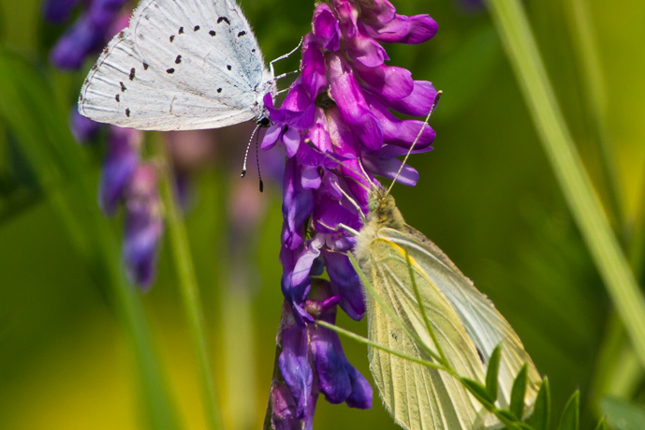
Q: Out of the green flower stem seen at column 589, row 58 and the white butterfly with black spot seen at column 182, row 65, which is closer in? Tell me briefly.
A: the white butterfly with black spot
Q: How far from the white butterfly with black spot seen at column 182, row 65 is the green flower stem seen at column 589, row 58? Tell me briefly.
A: Somewhere around 6.3 centimeters.
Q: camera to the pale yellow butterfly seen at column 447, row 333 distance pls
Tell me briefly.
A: Somewhere near 12.6 centimeters.
